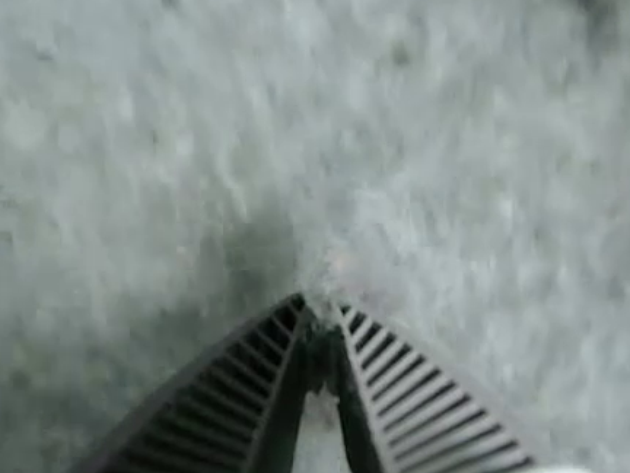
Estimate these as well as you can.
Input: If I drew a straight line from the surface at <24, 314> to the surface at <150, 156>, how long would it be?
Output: 46 mm
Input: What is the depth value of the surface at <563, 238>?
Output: 143 mm
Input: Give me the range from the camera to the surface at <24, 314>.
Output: 159 mm
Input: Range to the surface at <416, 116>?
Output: 153 mm
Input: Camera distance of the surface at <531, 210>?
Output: 145 mm
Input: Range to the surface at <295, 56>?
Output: 159 mm
